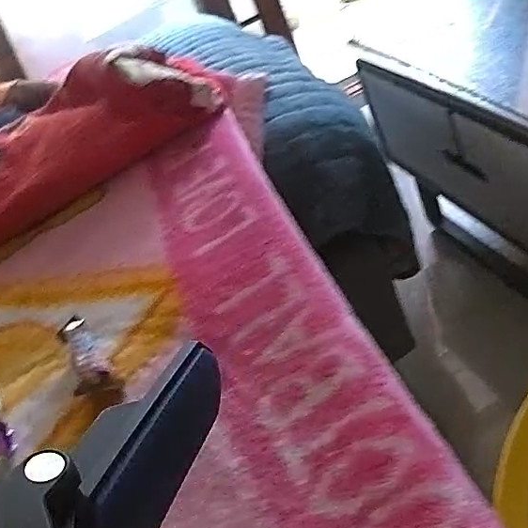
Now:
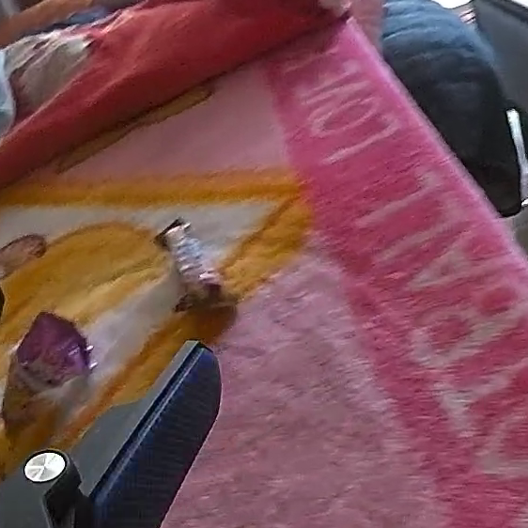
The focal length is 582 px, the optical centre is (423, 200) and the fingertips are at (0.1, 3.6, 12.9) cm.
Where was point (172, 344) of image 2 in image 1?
[77, 422]
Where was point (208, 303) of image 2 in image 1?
[100, 387]
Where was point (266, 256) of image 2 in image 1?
[146, 343]
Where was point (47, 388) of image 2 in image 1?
out of view
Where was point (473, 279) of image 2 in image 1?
[308, 350]
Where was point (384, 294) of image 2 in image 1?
[237, 369]
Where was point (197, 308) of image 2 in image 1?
[93, 392]
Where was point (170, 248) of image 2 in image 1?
[69, 342]
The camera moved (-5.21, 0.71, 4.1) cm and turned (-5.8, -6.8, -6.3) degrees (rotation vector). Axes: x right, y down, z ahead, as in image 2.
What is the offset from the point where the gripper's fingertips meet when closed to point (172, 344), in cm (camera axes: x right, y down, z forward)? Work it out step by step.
Same point in image 1: (77, 422)
Lens distortion: too large to triangulate
Depth ≈ 26.2 cm
Right of the camera ≈ -12.4 cm
Down from the camera ≈ 7.1 cm
From the fingertips = (right, down, depth) - fingertips = (-12.4, 7.1, 26.2) - (0.1, 3.6, 12.9) = (-12.5, 3.5, 13.3) cm
Between the fingers? no
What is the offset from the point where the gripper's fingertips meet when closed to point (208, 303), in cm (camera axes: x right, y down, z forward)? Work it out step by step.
Same point in image 1: (100, 387)
Lens distortion: too large to triangulate
Depth ≈ 27.4 cm
Right of the camera ≈ -10.8 cm
Down from the camera ≈ 5.2 cm
From the fingertips = (right, down, depth) - fingertips = (-10.8, 5.2, 27.4) - (0.1, 3.6, 12.9) = (-10.9, 1.6, 14.5) cm
Between the fingers? no
